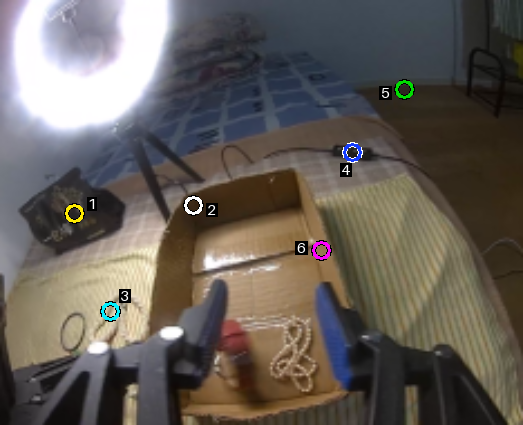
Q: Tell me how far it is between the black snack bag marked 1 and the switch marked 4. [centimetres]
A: 53.1 centimeters.
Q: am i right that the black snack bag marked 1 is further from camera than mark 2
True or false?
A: True.
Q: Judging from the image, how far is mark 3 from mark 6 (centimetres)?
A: 31.0 centimeters.
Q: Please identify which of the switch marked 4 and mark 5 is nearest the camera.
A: The switch marked 4.
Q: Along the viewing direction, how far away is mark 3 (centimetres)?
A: 30.4 centimeters.
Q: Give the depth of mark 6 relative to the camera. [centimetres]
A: 24.9 centimeters.
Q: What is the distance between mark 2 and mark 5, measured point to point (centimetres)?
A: 167.8 centimeters.
